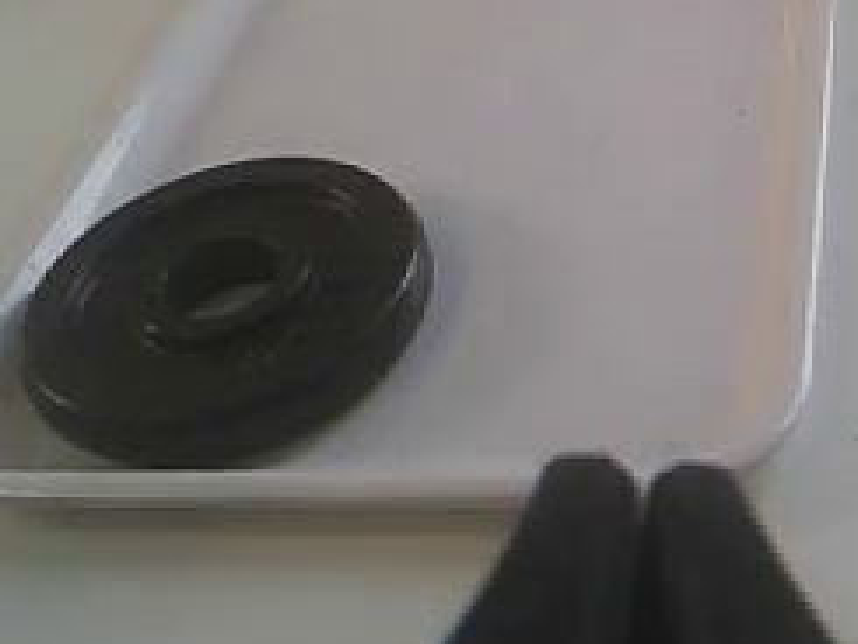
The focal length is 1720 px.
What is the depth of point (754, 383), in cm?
36.7
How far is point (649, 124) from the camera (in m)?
0.449
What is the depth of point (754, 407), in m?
0.360
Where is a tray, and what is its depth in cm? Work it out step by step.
Location: (586, 68)
Edge pixels: (68, 187), (821, 187)
Apparent size = 821 - 68 = 753 px
True size: about 19.9 cm
Depth = focal length * true size / apparent size = 1720 * 19.9 / 753 = 45.5 cm
